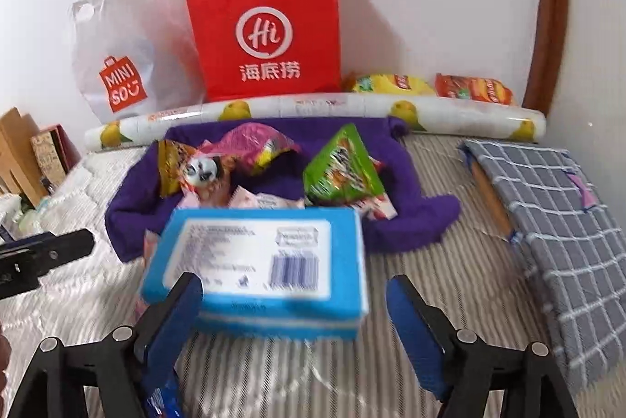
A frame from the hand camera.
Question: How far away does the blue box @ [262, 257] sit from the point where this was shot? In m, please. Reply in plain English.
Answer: Seen from the camera, the blue box @ [262, 257] lies at a depth of 0.185 m.

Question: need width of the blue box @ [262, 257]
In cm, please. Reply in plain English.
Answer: The width across the blue box @ [262, 257] works out to 9.5 cm.

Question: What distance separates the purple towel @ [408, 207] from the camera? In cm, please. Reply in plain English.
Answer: The distance from the camera to the purple towel @ [408, 207] is 24.6 cm.

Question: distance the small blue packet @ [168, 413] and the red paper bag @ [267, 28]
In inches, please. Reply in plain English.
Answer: Measured in 3D, the distance from the small blue packet @ [168, 413] to the red paper bag @ [267, 28] is 18.0 in.

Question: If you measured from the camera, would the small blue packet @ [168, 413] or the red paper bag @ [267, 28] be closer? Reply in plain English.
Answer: Between the small blue packet @ [168, 413] and the red paper bag @ [267, 28], the one closer to the camera is the small blue packet.

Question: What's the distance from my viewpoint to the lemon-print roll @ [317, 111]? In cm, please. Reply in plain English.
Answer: Looking through the camera, the lemon-print roll @ [317, 111] is about 38.7 cm away.

